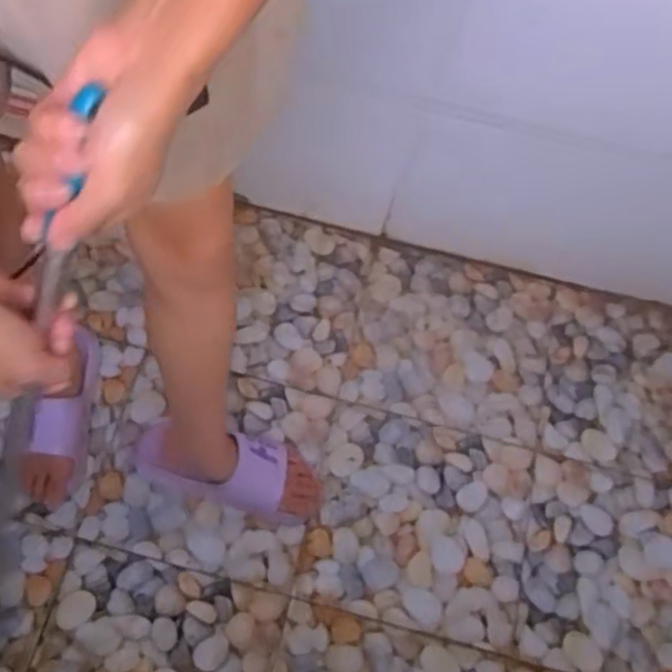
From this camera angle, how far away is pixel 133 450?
1083mm

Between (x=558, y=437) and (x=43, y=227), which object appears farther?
(x=558, y=437)

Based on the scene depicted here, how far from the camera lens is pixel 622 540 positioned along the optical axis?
112.6 cm

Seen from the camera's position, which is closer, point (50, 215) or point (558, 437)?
point (50, 215)

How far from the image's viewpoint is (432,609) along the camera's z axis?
1.045 metres

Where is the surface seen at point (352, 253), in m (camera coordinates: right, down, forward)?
(0.025, -0.136, 1.315)

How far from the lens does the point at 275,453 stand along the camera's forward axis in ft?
3.482

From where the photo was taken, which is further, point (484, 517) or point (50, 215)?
point (484, 517)

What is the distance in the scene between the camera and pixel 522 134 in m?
1.250

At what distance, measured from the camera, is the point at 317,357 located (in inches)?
47.76

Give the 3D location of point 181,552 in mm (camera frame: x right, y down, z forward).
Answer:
(-213, 300, 1033)

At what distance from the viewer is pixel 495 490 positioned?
44.94 inches

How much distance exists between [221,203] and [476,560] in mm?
654

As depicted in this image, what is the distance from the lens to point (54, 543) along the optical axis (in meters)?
1.009

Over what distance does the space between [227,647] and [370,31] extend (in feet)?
2.631

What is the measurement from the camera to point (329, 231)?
1.325 metres

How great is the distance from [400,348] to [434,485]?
9.05 inches

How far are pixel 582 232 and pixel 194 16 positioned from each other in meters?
1.037

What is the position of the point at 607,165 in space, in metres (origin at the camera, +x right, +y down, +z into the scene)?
(0.408, -0.255, 1.242)

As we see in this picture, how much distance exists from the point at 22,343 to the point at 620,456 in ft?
3.208

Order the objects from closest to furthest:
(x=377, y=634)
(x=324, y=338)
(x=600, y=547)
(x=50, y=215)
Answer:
(x=50, y=215) < (x=377, y=634) < (x=600, y=547) < (x=324, y=338)

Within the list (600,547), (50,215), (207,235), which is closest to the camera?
(50,215)

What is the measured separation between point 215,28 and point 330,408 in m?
0.846
